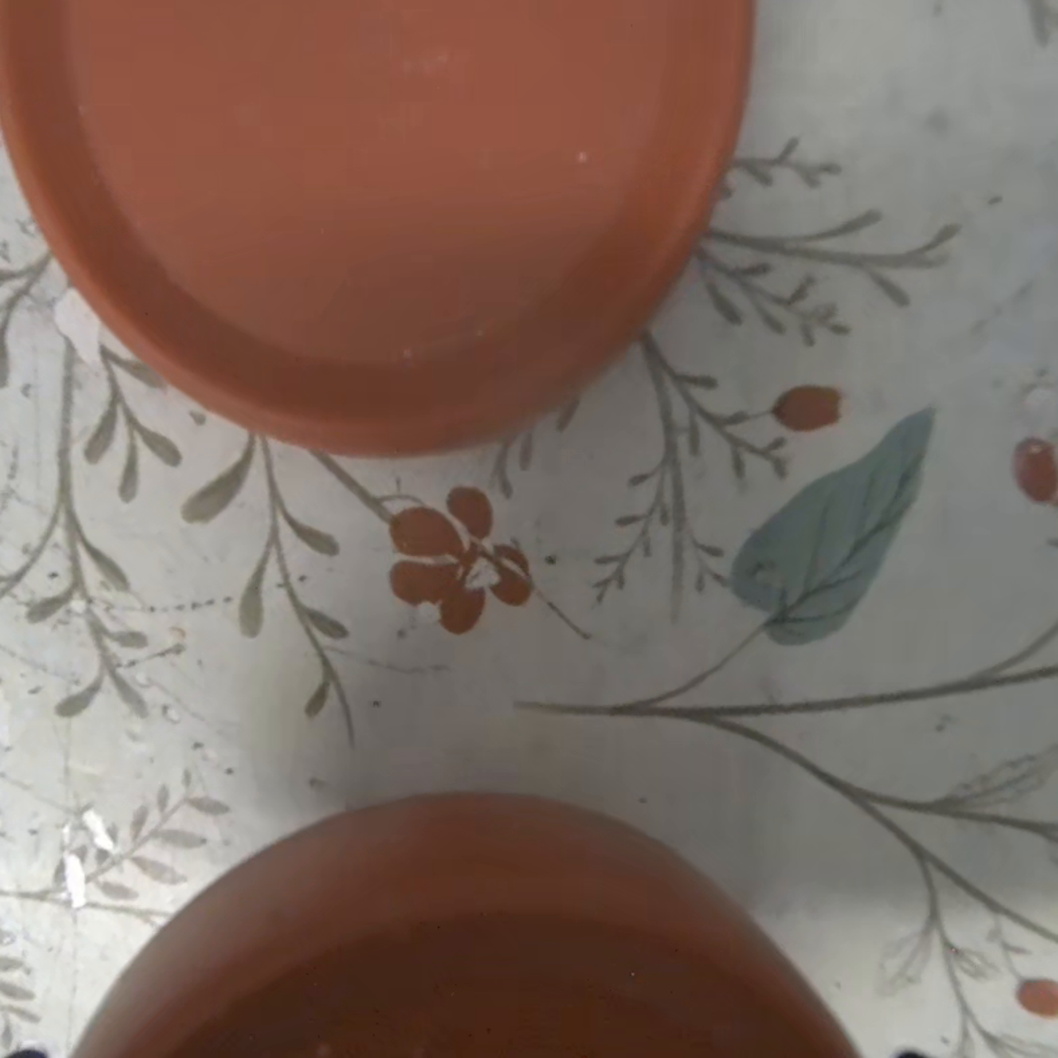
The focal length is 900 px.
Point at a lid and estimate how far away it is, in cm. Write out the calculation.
Location: (371, 42)
Edges: (4, 128), (736, 128)
Size in pixels = 736 - 4 = 732 px
Physical size ~ 7.9 cm
Distance from the camera = focal length * physical size / size in pixels = 900 * 7.9 / 732 = 9.7 cm
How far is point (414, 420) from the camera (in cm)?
10.4
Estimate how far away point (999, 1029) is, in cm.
13.2
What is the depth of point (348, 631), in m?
0.124
